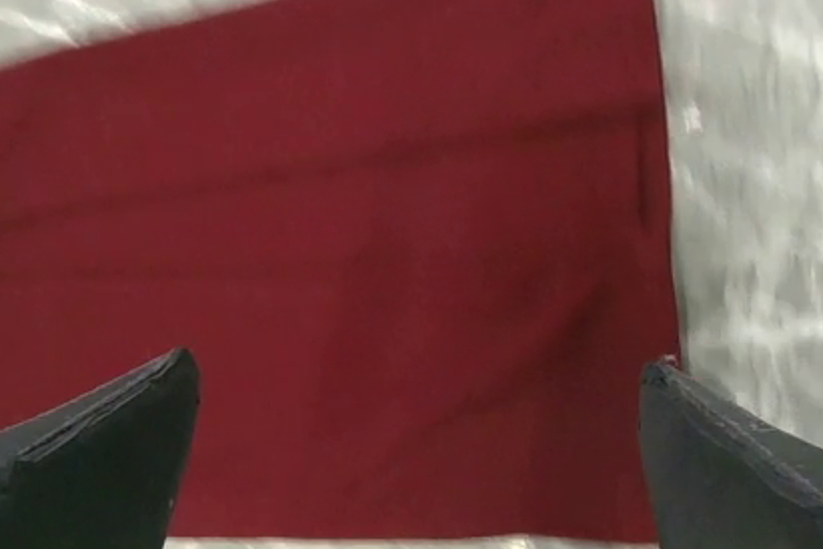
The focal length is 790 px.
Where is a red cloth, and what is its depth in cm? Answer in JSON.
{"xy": [379, 191], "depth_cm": 33.8}
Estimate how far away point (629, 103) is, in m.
0.32
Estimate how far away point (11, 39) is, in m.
0.44
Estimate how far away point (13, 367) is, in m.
0.37
